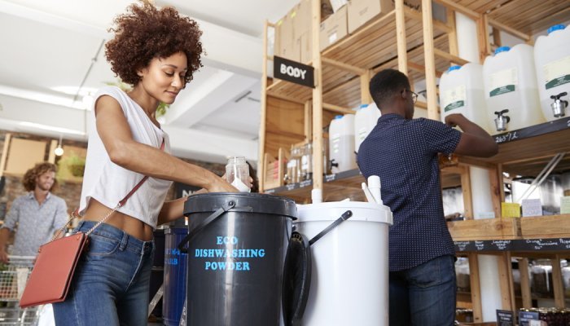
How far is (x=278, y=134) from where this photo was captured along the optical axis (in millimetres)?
4250

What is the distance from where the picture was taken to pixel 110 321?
1.07m

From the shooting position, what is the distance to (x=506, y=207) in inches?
88.1

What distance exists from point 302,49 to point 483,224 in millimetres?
2318

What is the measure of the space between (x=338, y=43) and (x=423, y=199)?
189 centimetres

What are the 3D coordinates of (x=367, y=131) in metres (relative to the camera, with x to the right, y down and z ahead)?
(0.54, -0.21, 2.98)

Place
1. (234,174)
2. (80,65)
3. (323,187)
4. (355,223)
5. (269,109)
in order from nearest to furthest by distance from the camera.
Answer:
(355,223) → (234,174) → (323,187) → (269,109) → (80,65)

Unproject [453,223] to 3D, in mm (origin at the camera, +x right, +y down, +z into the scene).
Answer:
(838, 301, 2254)

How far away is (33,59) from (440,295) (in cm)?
680

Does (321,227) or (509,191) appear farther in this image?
(509,191)

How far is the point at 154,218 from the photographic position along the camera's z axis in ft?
4.16

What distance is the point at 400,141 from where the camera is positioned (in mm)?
1772

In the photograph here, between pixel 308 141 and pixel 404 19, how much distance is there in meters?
1.47

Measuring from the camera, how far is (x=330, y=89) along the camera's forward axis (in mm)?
4246

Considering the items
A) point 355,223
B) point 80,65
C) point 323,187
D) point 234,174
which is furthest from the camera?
point 80,65

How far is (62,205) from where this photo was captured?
4793 millimetres

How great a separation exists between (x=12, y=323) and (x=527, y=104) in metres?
3.86

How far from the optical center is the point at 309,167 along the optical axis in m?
3.38

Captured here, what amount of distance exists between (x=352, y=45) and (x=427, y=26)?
839 millimetres

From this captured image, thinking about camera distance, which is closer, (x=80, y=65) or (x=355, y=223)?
(x=355, y=223)

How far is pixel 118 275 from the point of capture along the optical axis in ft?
3.73

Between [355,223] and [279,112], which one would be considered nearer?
[355,223]

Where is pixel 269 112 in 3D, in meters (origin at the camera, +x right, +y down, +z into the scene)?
(-0.14, -0.47, 4.22)
